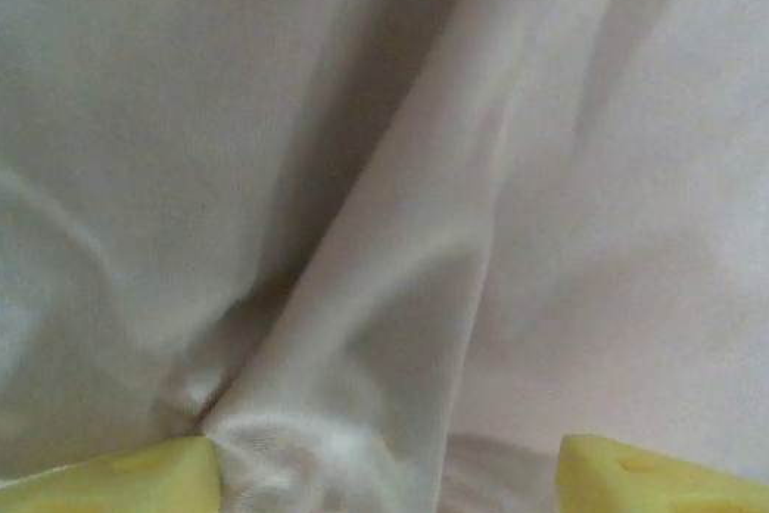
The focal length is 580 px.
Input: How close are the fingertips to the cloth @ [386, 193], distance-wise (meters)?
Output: It's 0.044 m.
